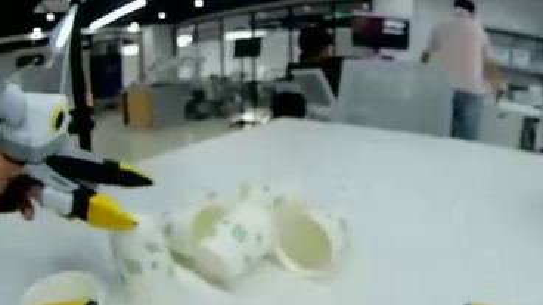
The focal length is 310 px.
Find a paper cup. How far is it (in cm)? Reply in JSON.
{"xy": [241, 239], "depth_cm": 31.4}
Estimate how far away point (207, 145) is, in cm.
89.8
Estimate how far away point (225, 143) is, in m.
0.91
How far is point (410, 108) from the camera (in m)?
1.06
